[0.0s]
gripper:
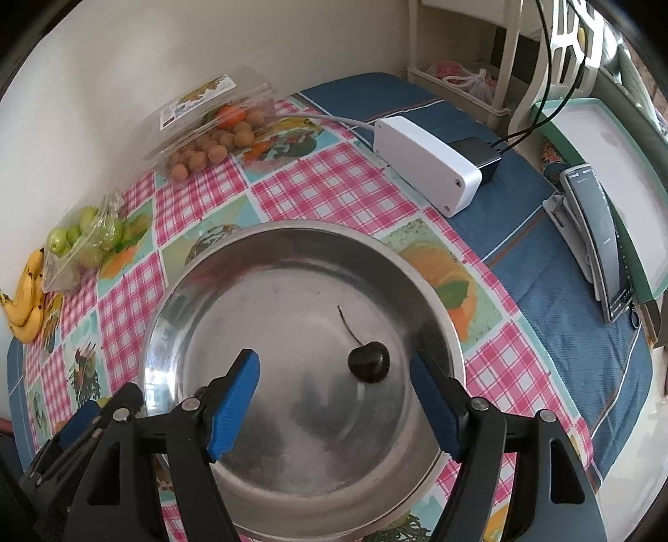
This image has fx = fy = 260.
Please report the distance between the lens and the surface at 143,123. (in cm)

25.0 cm

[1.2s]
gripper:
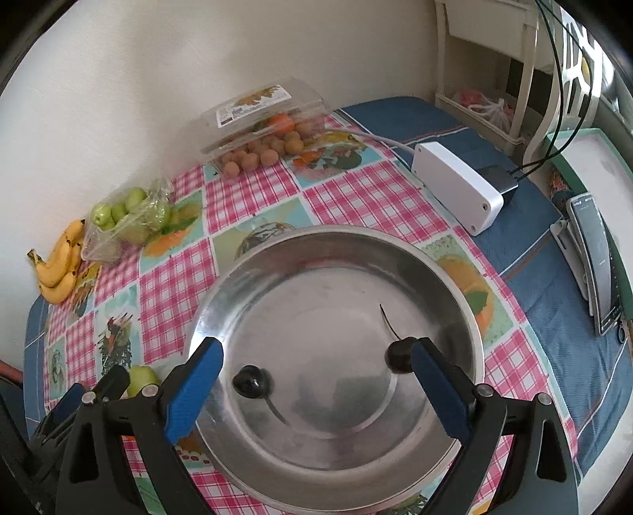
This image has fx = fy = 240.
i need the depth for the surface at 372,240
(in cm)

19.8 cm

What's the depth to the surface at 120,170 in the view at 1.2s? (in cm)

30.9 cm

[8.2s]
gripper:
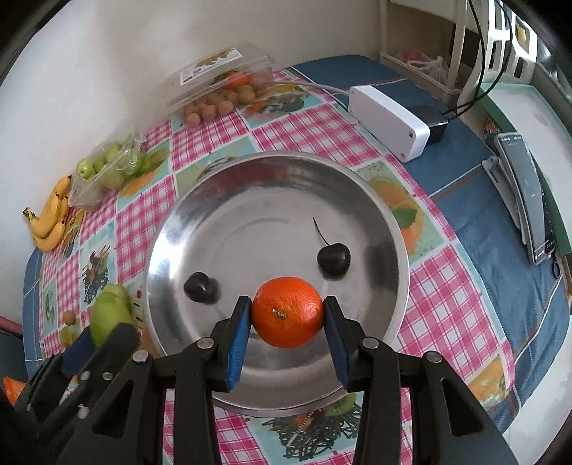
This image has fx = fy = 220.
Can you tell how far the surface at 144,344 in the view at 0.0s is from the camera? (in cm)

16.2 cm

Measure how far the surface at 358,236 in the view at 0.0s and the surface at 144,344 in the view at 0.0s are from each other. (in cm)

18.9 cm

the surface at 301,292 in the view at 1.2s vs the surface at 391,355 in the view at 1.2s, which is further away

the surface at 301,292 in the view at 1.2s

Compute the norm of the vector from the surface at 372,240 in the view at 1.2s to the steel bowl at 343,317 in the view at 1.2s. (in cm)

6.9 cm

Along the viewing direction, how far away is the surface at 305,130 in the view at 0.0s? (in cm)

28.6 cm

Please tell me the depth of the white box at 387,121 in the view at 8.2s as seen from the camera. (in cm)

19.9 cm

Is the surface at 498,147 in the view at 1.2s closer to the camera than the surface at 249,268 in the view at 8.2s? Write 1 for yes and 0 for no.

0

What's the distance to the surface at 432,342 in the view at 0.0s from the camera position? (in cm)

15.1 cm

